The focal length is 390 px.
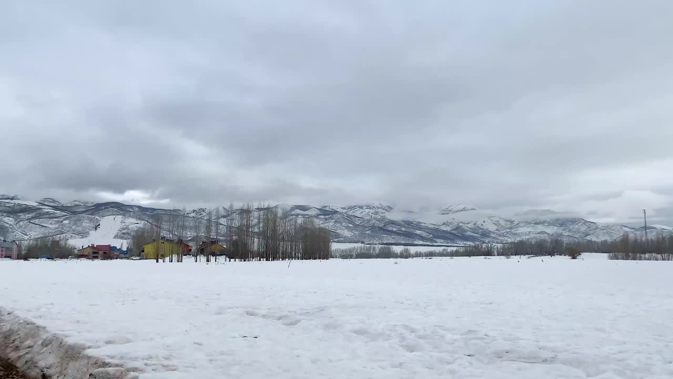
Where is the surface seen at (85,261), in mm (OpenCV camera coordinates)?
(-39858, 11478, 62000)

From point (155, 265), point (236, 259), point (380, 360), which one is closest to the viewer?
point (380, 360)

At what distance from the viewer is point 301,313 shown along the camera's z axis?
9.74 m

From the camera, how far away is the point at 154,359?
605 centimetres

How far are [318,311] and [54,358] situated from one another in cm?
546

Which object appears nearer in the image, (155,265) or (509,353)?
(509,353)

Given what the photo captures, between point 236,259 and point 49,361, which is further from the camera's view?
point 236,259

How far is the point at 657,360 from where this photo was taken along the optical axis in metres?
6.16

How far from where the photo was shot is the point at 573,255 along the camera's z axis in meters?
73.5

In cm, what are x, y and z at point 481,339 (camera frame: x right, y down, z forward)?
(273, 281, 733)

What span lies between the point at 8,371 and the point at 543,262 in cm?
5407

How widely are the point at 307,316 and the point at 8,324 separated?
22.4 ft

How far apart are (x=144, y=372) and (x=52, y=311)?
6.05 metres

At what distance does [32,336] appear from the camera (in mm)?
7910

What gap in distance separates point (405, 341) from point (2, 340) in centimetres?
829

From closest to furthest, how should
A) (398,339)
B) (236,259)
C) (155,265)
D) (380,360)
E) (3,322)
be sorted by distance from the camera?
(380,360)
(398,339)
(3,322)
(155,265)
(236,259)

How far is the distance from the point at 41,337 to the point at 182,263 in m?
46.9

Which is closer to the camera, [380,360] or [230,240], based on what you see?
[380,360]

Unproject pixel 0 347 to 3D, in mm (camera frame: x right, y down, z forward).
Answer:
(-6686, 3147, 7777)

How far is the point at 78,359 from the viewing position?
6.32 m

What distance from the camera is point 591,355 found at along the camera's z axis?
6.37 m

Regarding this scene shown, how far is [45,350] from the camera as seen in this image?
7.07 meters

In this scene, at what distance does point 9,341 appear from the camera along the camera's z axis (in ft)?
26.2
